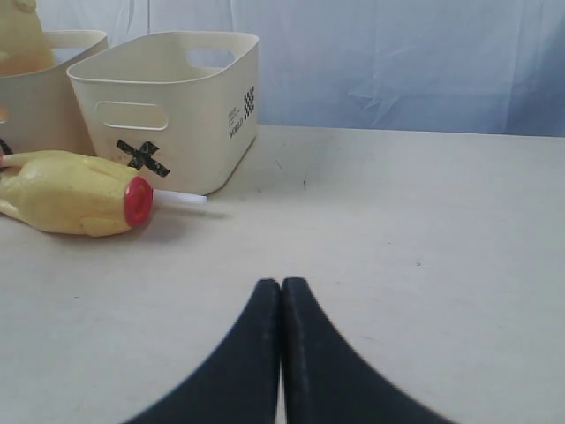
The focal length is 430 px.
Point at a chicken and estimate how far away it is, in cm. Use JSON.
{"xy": [59, 192], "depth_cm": 41.2}
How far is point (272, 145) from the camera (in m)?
0.64
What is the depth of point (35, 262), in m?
0.42
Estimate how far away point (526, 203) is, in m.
0.49
